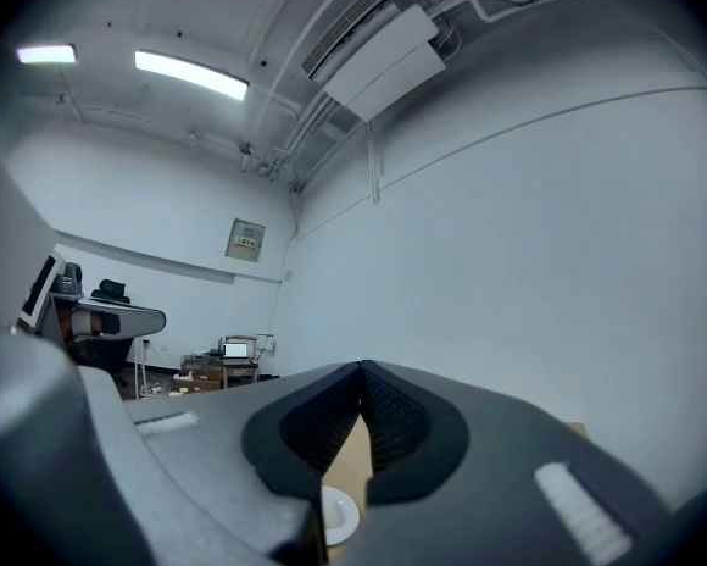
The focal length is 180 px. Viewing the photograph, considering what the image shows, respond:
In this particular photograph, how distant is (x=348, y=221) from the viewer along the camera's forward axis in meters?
1.548

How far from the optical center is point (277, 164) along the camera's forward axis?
79.84 inches

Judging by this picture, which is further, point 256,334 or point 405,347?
point 256,334

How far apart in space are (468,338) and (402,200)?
890 mm

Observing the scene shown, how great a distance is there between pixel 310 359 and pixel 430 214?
156.8 centimetres

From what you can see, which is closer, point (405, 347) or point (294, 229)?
point (405, 347)

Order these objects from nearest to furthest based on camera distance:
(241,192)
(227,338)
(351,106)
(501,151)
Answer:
(501,151), (351,106), (227,338), (241,192)

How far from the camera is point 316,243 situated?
1.968 meters

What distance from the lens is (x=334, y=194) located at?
5.989 ft

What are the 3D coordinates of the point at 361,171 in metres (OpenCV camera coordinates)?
(0.064, -1.020, 1.518)

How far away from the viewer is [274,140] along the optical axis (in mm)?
1801

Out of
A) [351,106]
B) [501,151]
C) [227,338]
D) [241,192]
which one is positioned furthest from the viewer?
[241,192]

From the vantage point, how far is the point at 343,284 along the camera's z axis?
4.775 feet

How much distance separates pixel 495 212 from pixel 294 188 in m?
2.629

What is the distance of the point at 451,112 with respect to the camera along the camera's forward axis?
2.767 feet

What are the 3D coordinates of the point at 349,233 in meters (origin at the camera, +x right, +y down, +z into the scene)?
(-0.038, -0.412, 1.501)

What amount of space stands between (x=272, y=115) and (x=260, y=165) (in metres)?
0.706

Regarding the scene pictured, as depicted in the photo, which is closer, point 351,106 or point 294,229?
point 351,106

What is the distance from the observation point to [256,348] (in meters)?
2.145

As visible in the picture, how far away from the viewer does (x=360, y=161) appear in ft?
5.137

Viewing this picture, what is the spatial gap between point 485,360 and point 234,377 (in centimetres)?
245.4

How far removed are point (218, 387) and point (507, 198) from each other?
2.792 m

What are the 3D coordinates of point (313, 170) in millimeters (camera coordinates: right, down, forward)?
(-534, -1471, 2156)
